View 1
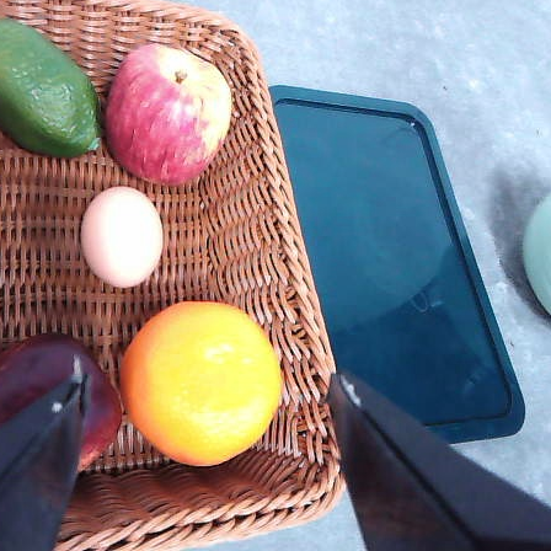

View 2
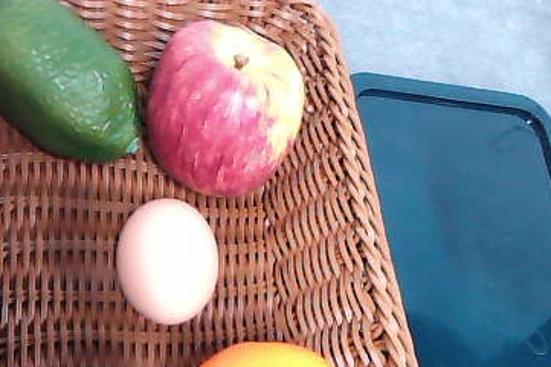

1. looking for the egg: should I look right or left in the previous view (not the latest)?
Left
